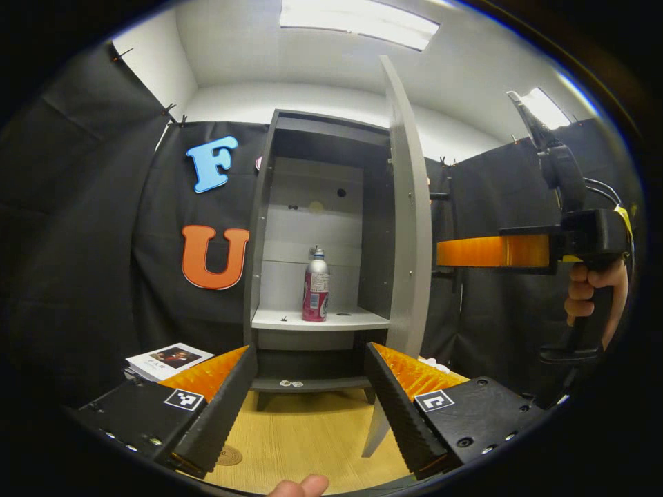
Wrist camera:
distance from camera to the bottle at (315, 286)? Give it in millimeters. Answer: 493
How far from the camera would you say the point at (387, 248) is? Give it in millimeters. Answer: 576
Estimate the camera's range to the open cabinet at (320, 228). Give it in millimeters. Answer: 753
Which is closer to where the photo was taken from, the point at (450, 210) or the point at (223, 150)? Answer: point at (223, 150)
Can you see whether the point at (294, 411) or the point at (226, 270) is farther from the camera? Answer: point at (226, 270)
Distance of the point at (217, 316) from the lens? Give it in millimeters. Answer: 750
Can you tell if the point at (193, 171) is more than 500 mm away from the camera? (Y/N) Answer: Y
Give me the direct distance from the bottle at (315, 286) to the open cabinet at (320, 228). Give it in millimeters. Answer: 315
